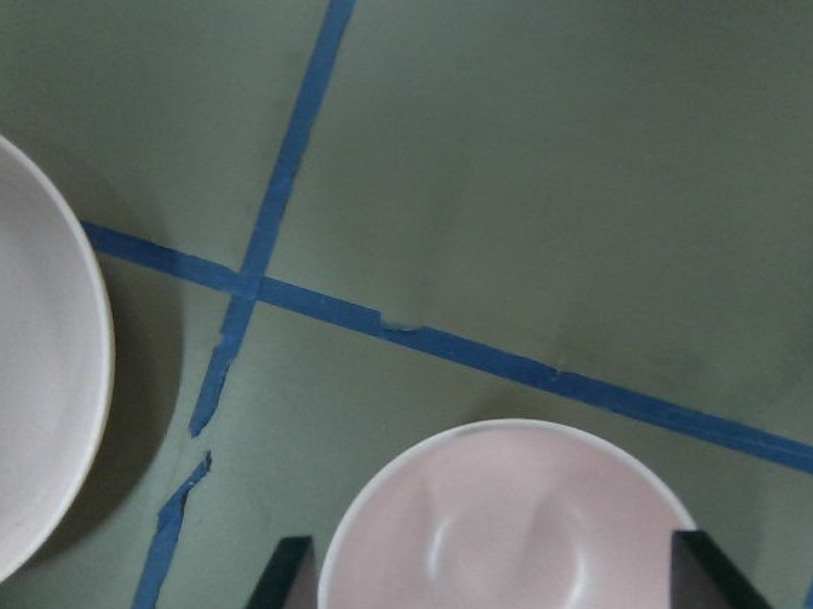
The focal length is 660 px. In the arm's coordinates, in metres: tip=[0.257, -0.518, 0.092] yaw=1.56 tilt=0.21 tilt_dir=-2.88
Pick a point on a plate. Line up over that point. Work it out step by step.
Plate: at (509, 538)
Going straight down, the gripper lands at: (489, 496)
Offset right in the picture: about 0.007 m
Offset up in the picture: about -0.017 m
Picture right, in the arm's axes = (cos(yaw), sin(yaw)) = (cos(1.56), sin(1.56)) = (0.011, 1.000)
Picture up, in the arm's axes = (-sin(yaw), cos(yaw)) = (-1.000, 0.011)
Move = offset right * picture right + offset up * picture up = 0.007 * (0.011, 1.000) + (-0.017) * (-1.000, 0.011) = (0.017, 0.007) m
New position = tip + move = (0.257, -0.518) + (0.017, 0.007) = (0.274, -0.511) m
Distance to move = sqrt(0.017^2 + 0.007^2) = 0.018 m
Lined up before the move (within 0.02 m)? 0.018 < 0.02, so yes
